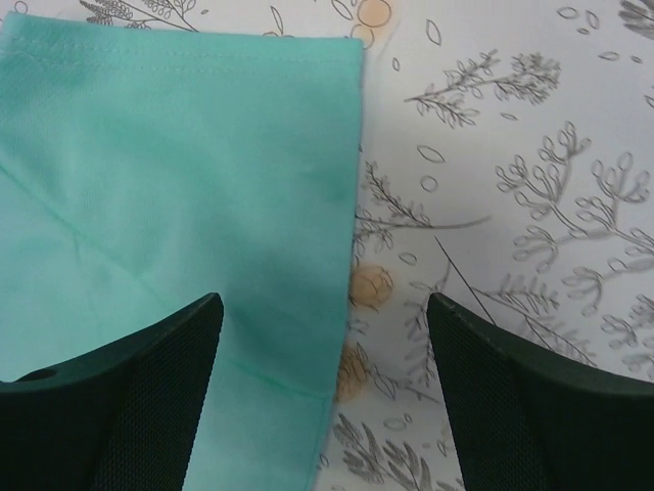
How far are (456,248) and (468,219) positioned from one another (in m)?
0.01

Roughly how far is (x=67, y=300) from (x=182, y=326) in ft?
0.38

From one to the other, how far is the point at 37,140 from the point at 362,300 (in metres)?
0.17

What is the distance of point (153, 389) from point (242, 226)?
3.57 inches

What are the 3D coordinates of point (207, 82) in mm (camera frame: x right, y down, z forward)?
(-50, -70, 168)

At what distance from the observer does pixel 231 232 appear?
0.17 m

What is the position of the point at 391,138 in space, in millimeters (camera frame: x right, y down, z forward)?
(25, -44, 158)

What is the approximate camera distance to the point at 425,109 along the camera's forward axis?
0.15 meters

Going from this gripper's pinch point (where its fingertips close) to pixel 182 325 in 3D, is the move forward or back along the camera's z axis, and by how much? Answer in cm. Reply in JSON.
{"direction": "back", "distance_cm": 4.1}

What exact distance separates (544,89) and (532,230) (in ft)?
0.17

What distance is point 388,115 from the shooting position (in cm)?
15.7

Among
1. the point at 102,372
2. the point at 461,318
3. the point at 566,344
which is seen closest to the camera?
the point at 102,372

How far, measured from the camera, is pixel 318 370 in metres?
0.17

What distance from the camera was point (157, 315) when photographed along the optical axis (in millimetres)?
182

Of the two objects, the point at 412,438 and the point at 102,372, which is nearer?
the point at 102,372

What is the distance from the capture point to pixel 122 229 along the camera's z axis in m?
0.18

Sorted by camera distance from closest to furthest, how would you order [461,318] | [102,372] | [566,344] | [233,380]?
[102,372] → [461,318] → [566,344] → [233,380]

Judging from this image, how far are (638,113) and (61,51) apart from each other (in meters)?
0.24

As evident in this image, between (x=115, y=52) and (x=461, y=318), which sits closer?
(x=461, y=318)

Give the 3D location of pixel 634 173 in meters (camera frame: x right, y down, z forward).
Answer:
(0.112, -0.028, 0.145)

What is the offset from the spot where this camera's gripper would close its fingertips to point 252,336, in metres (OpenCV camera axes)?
(-0.031, 0.018, 0.025)

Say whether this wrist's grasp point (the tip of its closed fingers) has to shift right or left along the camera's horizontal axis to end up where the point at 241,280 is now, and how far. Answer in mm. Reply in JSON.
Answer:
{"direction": "left", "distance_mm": 36}

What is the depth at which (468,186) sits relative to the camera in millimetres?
155

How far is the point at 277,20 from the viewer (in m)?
0.16

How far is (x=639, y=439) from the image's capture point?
5.1 cm

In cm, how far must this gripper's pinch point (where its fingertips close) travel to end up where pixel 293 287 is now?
2.4

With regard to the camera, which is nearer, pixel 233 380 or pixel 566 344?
pixel 566 344
